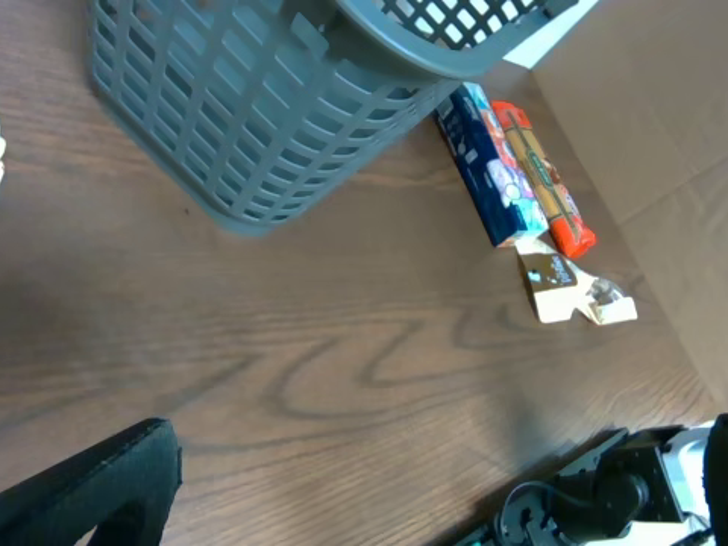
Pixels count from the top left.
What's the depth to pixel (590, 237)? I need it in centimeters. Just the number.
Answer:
79.4
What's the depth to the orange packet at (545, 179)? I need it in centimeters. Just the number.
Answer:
80.0
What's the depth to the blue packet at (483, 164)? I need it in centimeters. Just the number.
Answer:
68.7
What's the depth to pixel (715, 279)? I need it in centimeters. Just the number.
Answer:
82.0
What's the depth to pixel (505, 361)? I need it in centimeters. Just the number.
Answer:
58.9
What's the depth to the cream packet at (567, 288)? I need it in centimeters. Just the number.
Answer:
66.0
